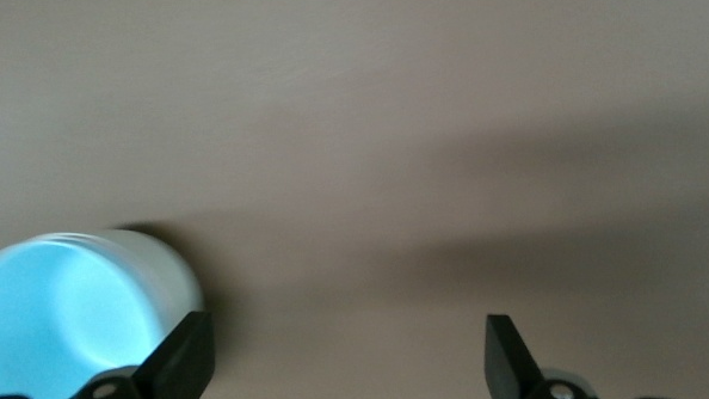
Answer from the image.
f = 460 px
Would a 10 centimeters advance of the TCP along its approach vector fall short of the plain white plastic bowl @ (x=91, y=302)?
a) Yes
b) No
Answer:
a) Yes
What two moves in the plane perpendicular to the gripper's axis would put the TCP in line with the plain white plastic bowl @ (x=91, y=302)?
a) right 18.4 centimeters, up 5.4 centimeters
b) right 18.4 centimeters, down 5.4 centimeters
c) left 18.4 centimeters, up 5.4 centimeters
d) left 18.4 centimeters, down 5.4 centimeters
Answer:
d) left 18.4 centimeters, down 5.4 centimeters
